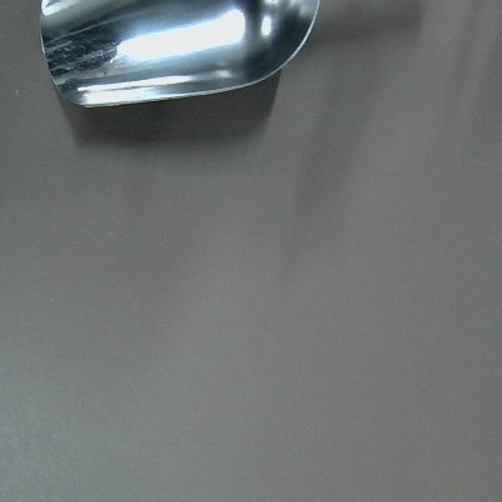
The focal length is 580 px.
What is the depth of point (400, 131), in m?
0.354
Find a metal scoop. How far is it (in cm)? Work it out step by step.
Location: (113, 50)
Endpoints: (44, 53), (296, 53)
Size in the image = 296 - 44 = 252 px
True size ≈ 13.4 cm
Depth = focal length × true size / size in the image = 580 × 13.4 / 252 = 30.8 cm
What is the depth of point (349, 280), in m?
0.357
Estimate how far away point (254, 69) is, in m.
0.306
